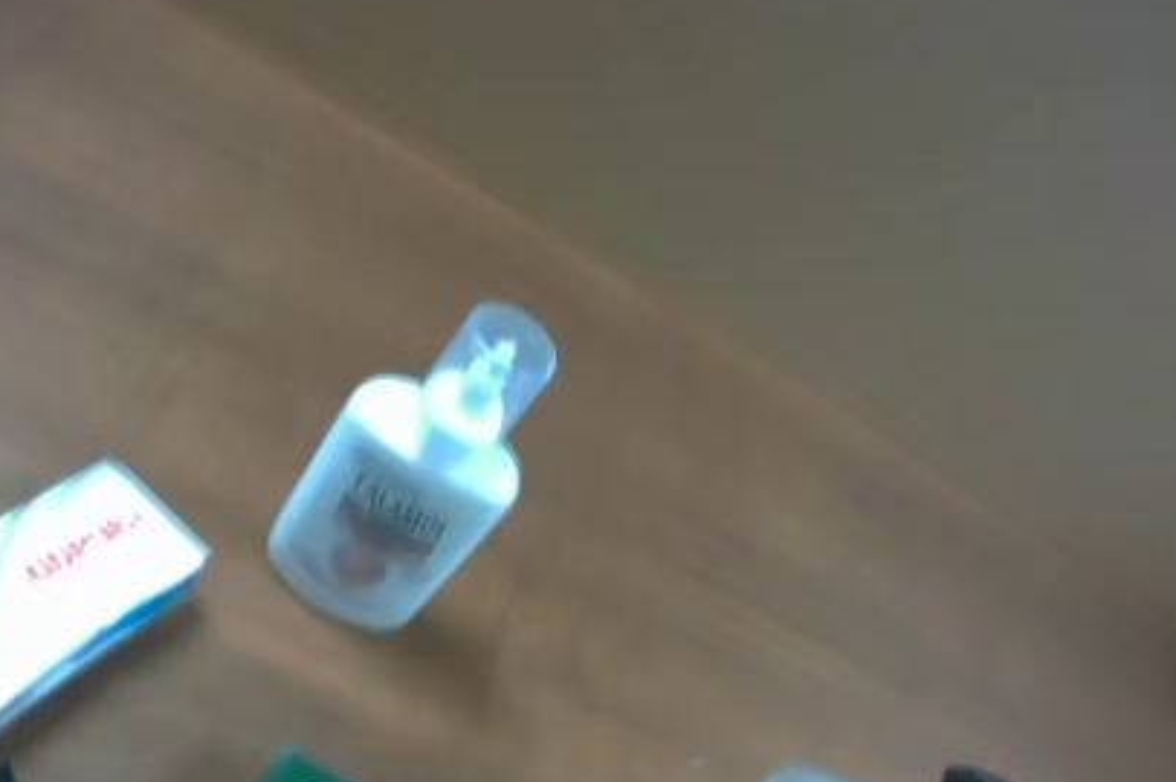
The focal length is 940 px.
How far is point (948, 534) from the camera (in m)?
0.62
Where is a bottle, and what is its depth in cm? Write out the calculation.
Location: (404, 493)
Edge pixels: (348, 400), (495, 522)
Size in pixels = sqrt((495 - 348)**2 + (522 - 400)**2) = 191 px
Physical size ~ 6.1 cm
Distance from the camera = focal length * physical size / size in pixels = 940 * 6.1 / 191 = 30.0 cm
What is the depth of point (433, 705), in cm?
35.2
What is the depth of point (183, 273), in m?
0.43
